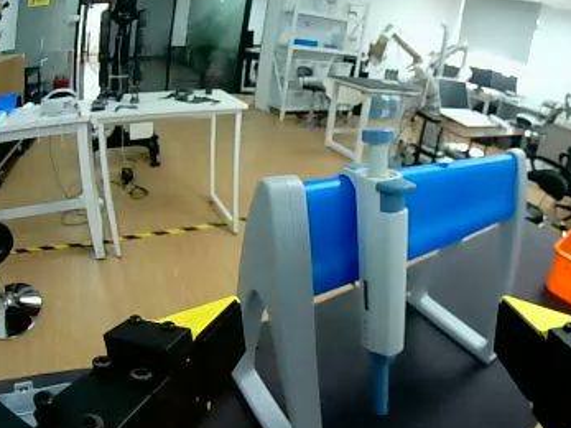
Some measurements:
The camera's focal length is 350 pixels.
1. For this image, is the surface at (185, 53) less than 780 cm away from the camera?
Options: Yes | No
Yes
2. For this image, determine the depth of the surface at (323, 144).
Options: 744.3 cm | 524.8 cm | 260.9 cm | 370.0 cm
370.0 cm
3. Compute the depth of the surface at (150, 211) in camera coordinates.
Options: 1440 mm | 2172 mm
2172 mm
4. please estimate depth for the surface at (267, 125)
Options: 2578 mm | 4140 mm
4140 mm
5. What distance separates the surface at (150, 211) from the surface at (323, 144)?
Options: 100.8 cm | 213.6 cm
213.6 cm
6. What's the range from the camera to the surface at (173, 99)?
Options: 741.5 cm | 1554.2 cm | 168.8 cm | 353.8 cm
168.8 cm
